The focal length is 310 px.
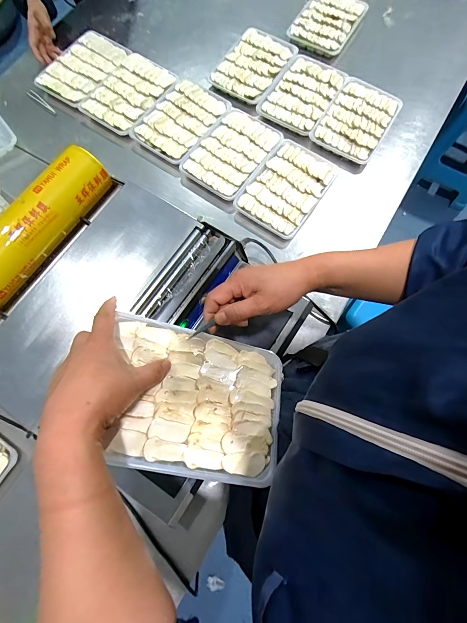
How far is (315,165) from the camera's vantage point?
72.5cm

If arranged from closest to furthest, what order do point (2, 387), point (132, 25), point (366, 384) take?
1. point (366, 384)
2. point (2, 387)
3. point (132, 25)

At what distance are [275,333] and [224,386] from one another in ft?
0.786

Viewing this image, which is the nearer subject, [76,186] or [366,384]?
[366,384]

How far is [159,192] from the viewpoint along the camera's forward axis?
2.455ft

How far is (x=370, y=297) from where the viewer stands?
0.393m

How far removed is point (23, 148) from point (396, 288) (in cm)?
93.6

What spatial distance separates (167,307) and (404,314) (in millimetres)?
414

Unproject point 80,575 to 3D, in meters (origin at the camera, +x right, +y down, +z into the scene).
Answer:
(-0.096, 0.165, 0.195)

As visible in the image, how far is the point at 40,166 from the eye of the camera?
2.605 feet

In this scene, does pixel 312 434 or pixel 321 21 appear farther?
pixel 321 21

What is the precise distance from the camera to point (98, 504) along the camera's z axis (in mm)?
217

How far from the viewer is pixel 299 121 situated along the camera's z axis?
771mm

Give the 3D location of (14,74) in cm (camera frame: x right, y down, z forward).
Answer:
(-60.4, -65.1, 85.6)

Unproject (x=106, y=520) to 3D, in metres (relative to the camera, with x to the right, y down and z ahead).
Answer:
(-0.088, 0.145, 0.216)

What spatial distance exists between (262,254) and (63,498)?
1.893 feet

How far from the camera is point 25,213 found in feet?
1.914

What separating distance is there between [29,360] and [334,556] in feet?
1.813

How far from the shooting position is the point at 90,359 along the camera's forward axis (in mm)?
276

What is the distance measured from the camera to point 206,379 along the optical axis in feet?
1.193

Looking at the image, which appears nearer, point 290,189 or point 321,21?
point 290,189

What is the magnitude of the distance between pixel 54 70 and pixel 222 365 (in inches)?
37.88

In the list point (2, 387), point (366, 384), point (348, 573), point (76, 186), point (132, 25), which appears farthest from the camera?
point (132, 25)
